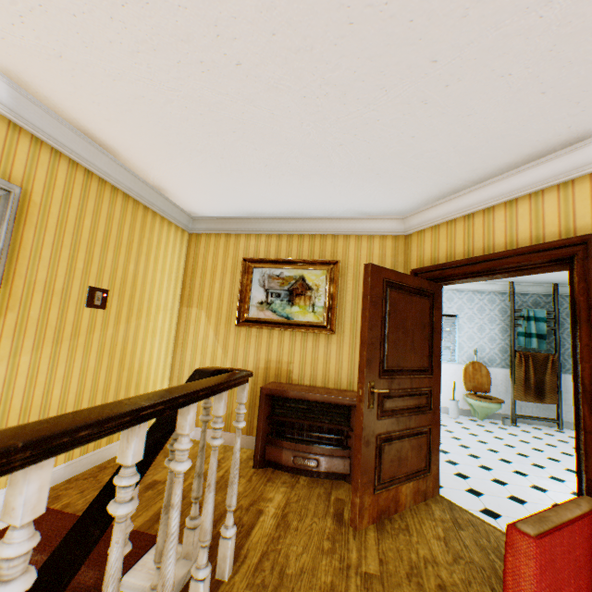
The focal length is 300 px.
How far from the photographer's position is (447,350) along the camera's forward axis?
23.7 ft

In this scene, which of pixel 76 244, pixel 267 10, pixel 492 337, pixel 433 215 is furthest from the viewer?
pixel 492 337

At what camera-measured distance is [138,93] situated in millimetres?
2184

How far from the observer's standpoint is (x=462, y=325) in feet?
23.6

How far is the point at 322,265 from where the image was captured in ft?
13.3

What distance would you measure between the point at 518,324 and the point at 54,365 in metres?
8.38

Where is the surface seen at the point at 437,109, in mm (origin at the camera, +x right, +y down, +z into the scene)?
(1001, -1322, 2100)

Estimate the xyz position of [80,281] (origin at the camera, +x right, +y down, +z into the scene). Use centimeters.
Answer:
(-209, -14, 286)

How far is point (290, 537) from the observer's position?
2.27m

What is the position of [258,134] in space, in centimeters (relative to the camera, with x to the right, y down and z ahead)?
(-32, -138, 252)

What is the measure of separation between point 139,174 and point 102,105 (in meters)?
1.07

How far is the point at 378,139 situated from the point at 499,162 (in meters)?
1.14

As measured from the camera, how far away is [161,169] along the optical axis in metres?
3.23

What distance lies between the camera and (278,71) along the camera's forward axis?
6.24 feet

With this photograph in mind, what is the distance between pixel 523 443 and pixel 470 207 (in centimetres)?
457

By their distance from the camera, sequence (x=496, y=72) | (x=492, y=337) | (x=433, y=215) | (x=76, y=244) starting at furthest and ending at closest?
1. (x=492, y=337)
2. (x=433, y=215)
3. (x=76, y=244)
4. (x=496, y=72)

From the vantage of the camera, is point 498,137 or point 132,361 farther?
point 132,361

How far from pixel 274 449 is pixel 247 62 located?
3574 mm

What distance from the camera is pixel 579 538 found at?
126 cm

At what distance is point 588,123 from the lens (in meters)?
2.11

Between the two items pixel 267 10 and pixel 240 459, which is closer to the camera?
pixel 267 10

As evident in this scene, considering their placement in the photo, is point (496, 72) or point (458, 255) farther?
point (458, 255)

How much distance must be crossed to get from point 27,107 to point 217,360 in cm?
319
